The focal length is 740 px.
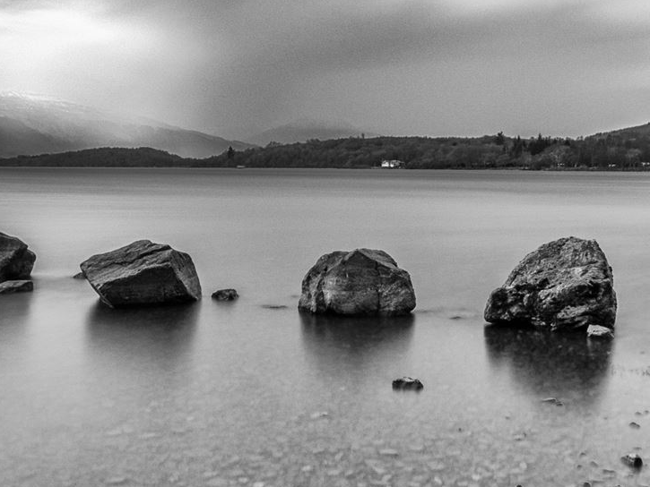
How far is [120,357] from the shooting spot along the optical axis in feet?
50.1

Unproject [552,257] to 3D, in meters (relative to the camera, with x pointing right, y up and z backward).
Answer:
(5.72, -0.40, -18.21)

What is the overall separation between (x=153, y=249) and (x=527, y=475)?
15.0 m

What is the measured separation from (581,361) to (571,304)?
2.96m

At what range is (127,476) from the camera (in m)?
9.00

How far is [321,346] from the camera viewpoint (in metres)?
16.2

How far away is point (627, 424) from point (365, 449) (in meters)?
4.00

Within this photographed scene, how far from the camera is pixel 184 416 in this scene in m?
11.4

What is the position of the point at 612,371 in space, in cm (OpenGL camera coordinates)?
(549, -247, -1378)

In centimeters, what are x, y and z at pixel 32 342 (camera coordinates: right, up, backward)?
(-644, -225, -1669)

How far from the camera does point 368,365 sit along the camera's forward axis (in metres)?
14.5

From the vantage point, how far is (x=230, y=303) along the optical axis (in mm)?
21635

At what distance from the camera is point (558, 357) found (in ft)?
48.7

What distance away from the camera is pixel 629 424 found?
418 inches

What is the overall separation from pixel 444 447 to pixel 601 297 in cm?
919

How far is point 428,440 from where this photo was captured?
10.1 meters
